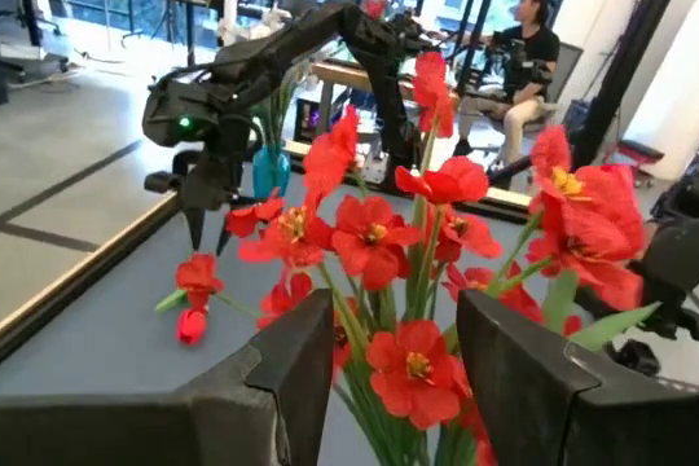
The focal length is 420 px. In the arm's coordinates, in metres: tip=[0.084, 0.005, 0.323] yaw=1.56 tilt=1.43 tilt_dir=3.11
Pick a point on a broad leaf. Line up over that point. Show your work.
Broad leaf: at (596, 335)
Going straight down, the gripper lands: below the image
Offset right in the image ≈ 0.118 m
Offset up in the image ≈ 0.071 m
Image right, in the arm's axes = (cos(yaw), sin(yaw)) = (cos(1.56), sin(1.56)) = (0.011, 1.000)
Image up, in the arm's axes = (-sin(yaw), cos(yaw)) = (-1.000, 0.011)
Move = offset right · image right + offset up · image up = 0.118 · (0.011, 1.000) + 0.071 · (-1.000, 0.011) = (-0.070, 0.119) m
Target = tip + move = (0.084, 0.005) + (-0.070, 0.119) = (0.014, 0.124) m
Length of the move = √((-0.070)² + 0.119²) = 0.138 m
Lined up to begin with (within 0.02 m)? 0.138 ≥ 0.02, so no
